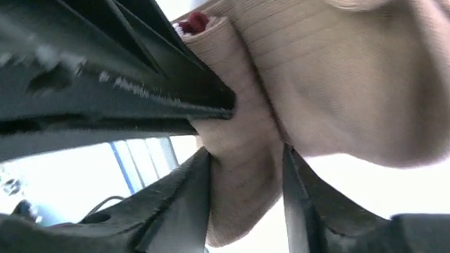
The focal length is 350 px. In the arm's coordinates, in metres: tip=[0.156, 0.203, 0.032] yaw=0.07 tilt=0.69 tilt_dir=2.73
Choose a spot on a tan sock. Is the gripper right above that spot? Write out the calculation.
Tan sock: at (343, 54)
Going straight down, the gripper lands at: (247, 154)
Gap right in the image ≈ 0.033 m
Gap up in the image ≈ 0.051 m
Image right, in the arm's axes = (cos(yaw), sin(yaw)) = (cos(0.07), sin(0.07)) = (0.998, 0.070)
Image up, in the arm's axes = (-sin(yaw), cos(yaw)) = (-0.070, 0.998)
Move = gap right × image right + gap up × image up = 0.033 × (0.998, 0.070) + 0.051 × (-0.070, 0.998) = (0.029, 0.053) m
Target = tip + move = (0.156, 0.203) + (0.029, 0.053) = (0.185, 0.256) m
Length of the move = √(0.029² + 0.053²) = 0.060 m
Lined up (within 0.02 m)? 0.060 ≥ 0.02, so no
